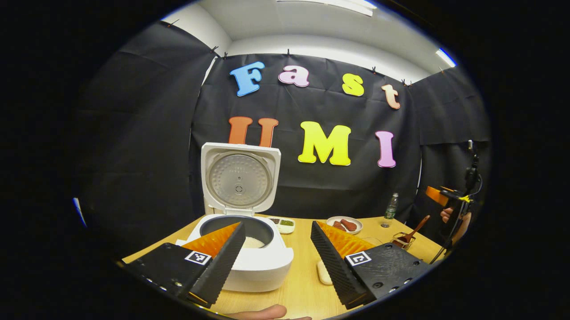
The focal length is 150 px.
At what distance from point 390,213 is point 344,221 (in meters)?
0.302

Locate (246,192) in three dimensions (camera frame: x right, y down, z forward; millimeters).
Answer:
(-103, 85, 355)

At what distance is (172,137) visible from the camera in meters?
0.605

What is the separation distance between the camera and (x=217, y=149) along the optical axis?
31.3 cm

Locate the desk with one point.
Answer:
[303, 284]

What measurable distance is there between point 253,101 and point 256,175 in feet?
2.253

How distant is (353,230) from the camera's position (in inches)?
21.73

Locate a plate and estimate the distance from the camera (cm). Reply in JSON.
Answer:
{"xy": [344, 224], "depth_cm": 60.8}

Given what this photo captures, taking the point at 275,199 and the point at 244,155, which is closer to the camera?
the point at 244,155

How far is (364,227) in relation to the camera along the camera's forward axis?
61.1cm

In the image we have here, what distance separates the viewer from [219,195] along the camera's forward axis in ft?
1.118

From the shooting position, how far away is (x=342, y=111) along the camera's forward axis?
2.764 ft

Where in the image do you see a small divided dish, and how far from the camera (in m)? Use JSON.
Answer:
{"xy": [283, 223], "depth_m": 0.629}

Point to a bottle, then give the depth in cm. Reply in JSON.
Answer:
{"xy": [391, 207], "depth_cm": 60.7}

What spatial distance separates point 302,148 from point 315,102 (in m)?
0.363

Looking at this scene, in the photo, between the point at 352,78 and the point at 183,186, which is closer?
the point at 183,186

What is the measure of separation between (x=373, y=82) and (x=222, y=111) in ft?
4.006

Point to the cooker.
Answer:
[249,253]

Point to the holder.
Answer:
(403, 241)

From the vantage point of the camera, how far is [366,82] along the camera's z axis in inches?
33.27

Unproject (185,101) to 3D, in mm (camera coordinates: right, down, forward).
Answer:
(-623, -437, 631)

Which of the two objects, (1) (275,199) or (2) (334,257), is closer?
(2) (334,257)

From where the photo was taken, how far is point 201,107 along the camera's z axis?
75.2 centimetres
